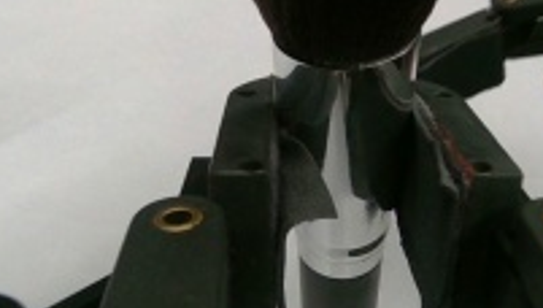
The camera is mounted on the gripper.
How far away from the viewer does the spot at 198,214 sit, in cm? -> 7.2
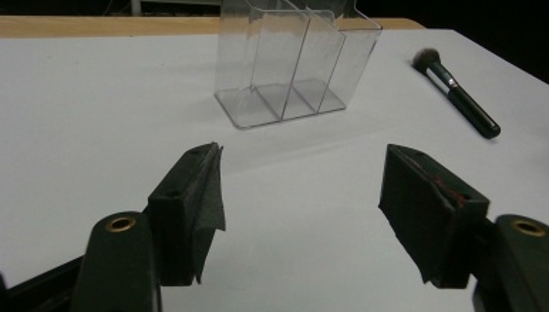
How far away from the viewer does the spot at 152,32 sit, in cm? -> 39.0
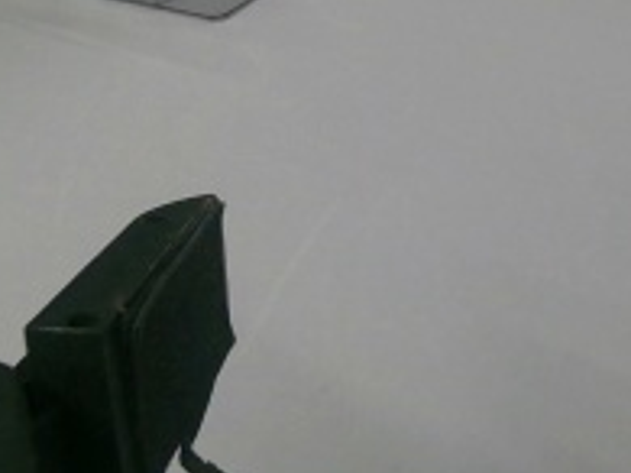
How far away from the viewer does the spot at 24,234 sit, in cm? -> 25.2
